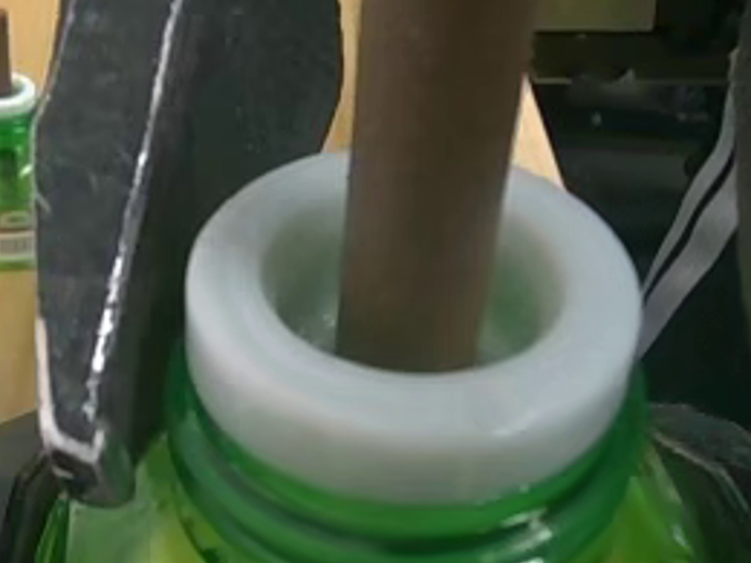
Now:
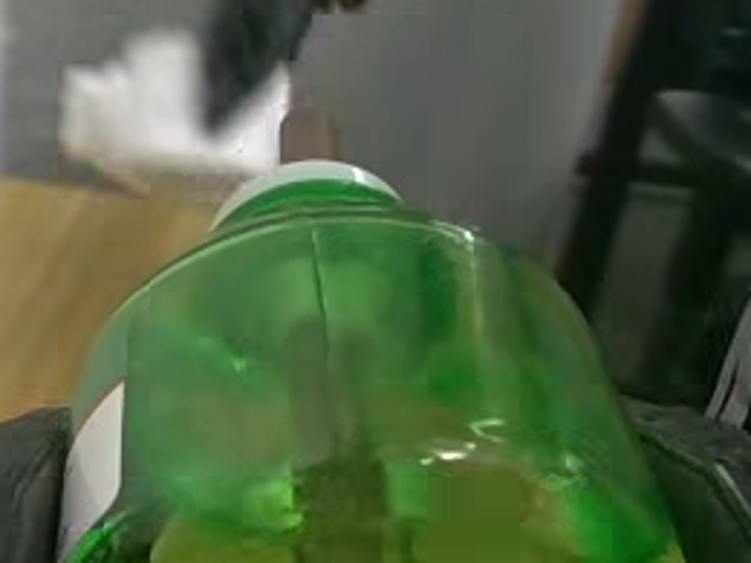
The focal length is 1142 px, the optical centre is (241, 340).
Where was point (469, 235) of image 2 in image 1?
moved
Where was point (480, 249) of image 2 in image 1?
moved
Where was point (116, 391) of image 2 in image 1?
moved
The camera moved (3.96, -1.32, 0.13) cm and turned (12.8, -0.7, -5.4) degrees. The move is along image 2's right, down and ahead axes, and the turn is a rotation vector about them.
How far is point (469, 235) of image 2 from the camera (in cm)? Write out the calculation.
In image 1: it moved, so can't triangulate
Depth by eye ≈ 9.0 cm
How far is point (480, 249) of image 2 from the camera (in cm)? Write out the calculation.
In image 1: it moved, so can't triangulate
Depth by eye ≈ 8.8 cm
